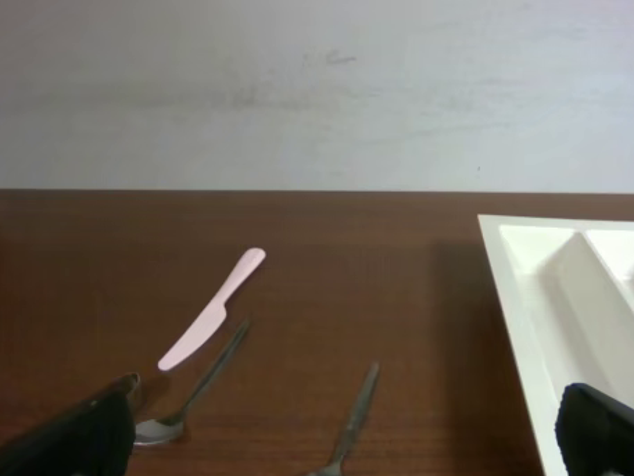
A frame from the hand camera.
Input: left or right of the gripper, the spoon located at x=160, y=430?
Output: The answer is left.
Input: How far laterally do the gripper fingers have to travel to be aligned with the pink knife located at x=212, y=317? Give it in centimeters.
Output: About 11.5 centimeters to the left, I think.
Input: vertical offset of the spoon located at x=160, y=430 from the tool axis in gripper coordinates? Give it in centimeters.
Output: The TCP, moving up or down in the end effector's frame to center on the spoon located at x=160, y=430, needs to go 15.1 centimeters down.
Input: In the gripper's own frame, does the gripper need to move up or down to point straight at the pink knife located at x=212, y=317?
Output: To aim directly at the pink knife located at x=212, y=317, the end effector must shift, in its own frame, down.
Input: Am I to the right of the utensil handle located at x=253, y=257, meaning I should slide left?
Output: Yes.
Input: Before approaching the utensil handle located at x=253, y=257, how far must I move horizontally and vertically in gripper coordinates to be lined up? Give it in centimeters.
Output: You'd move 9.7 centimeters to the left and 13.5 centimeters down.
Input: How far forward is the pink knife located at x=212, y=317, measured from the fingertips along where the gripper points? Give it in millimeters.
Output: The pink knife located at x=212, y=317: 246 millimeters.
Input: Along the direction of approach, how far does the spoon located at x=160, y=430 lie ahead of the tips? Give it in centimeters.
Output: The spoon located at x=160, y=430 is 13.0 centimeters ahead.
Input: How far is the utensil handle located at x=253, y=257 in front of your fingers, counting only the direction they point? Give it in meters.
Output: I'd say 0.338 meters.
